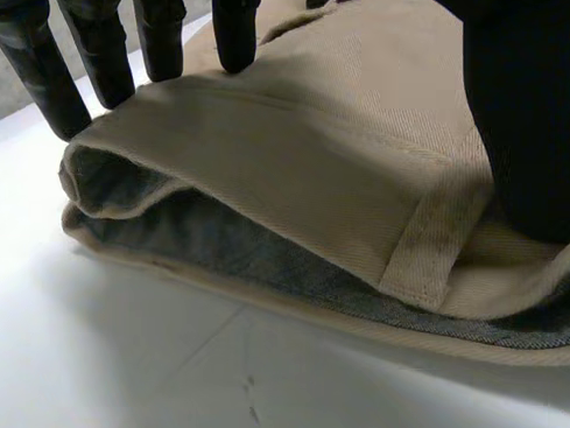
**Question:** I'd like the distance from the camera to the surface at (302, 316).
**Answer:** approximately 5 inches

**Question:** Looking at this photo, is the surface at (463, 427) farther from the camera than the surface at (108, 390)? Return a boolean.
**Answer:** false

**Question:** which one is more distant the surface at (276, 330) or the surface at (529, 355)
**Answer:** the surface at (276, 330)

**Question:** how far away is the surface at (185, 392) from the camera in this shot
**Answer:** approximately 4 inches

